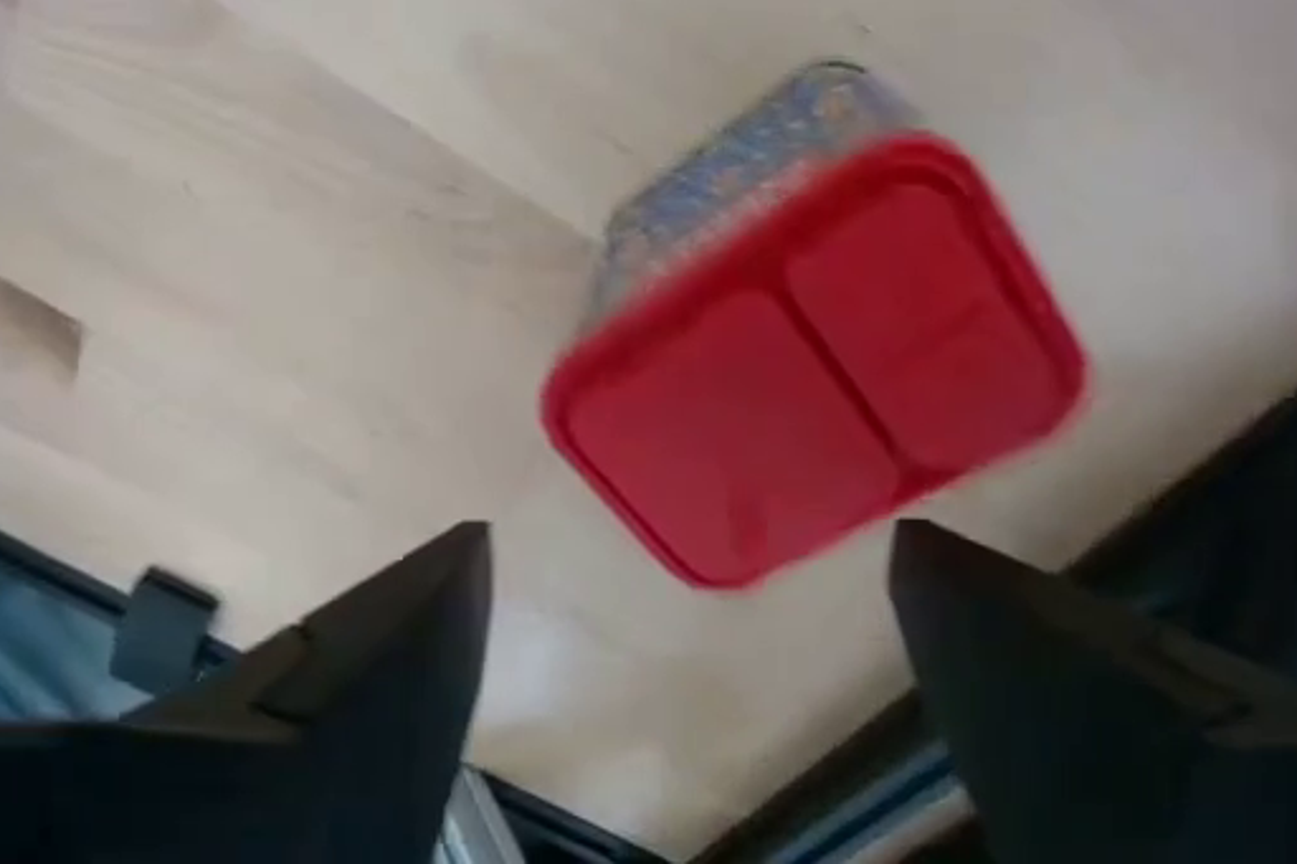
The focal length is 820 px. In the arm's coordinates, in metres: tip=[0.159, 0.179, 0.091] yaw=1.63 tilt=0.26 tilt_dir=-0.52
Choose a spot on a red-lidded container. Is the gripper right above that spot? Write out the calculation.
Red-lidded container: at (819, 355)
Going straight down, the gripper lands at: (716, 267)
Offset right in the image ≈ 0.014 m
Offset up in the image ≈ 0.023 m, ignoring height (the point only appears below the landing spot because of the viewpoint)
Image right, in the arm's axes = (cos(yaw), sin(yaw)) = (cos(1.63), sin(1.63)) = (-0.059, 0.998)
Image up, in the arm's axes = (-sin(yaw), cos(yaw)) = (-0.998, -0.059)
Move = offset right * image right + offset up * image up = 0.014 * (-0.059, 0.998) + 0.023 * (-0.998, -0.059) = (-0.024, 0.013) m
New position = tip + move = (0.159, 0.179) + (-0.024, 0.013) = (0.135, 0.192) m
Length of the move = sqrt((-0.024)^2 + 0.013^2) = 0.027 m
Lined up (within 0.02 m)? 0.027 >= 0.02, so no
